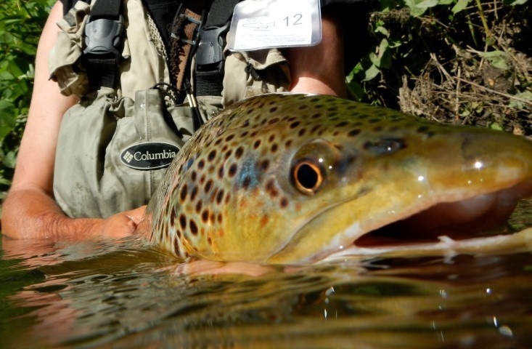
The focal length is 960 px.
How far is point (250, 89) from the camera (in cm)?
137.4
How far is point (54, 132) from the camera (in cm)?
156.5
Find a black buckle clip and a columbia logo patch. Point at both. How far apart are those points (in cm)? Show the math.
Black buckle clip: pixel (211, 45), depth: about 140.4 cm
Columbia logo patch: pixel (149, 155), depth: about 139.2 cm
Offset across the image: about 18.6 cm
Depth offset = 140.4 - 139.2 = 1.2 cm
Straight-line distance = sqrt(offset across the image^2 + depth offset^2) = sqrt(18.6^2 + 1.2^2) = 18.6 cm
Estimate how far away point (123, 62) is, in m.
1.469
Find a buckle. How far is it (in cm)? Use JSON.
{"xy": [104, 37], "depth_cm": 144.3}
